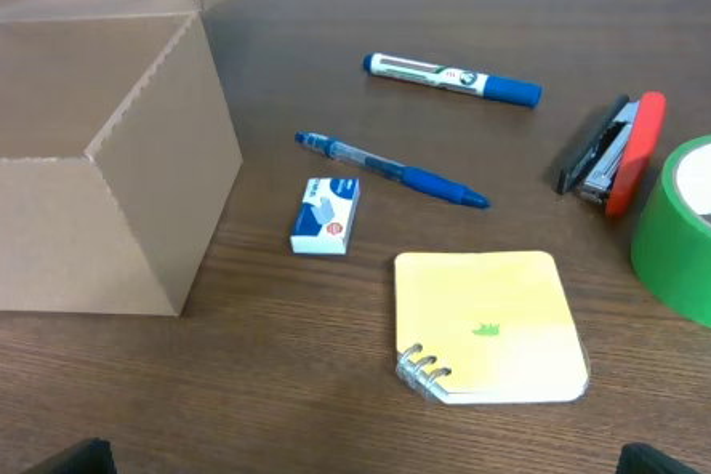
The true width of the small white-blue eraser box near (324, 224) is 3.0 cm.
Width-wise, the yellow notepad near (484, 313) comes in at 8.0 cm.
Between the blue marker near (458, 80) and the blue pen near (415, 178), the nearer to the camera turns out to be the blue pen.
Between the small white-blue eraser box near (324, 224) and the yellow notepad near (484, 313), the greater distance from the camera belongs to the small white-blue eraser box.
